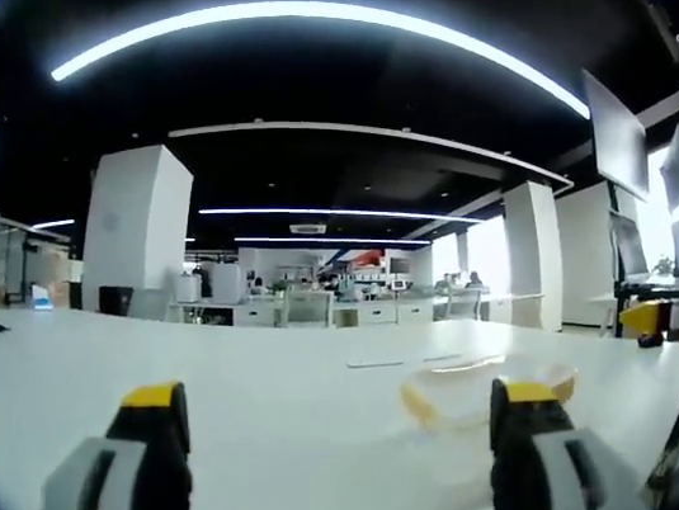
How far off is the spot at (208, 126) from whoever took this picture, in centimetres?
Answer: 263.6
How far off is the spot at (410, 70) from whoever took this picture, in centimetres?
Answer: 214.3
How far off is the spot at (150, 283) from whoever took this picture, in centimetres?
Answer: 235.1
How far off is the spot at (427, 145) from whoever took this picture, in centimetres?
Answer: 347.4
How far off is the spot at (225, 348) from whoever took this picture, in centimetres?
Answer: 70.2
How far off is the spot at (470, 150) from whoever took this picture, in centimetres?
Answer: 327.4
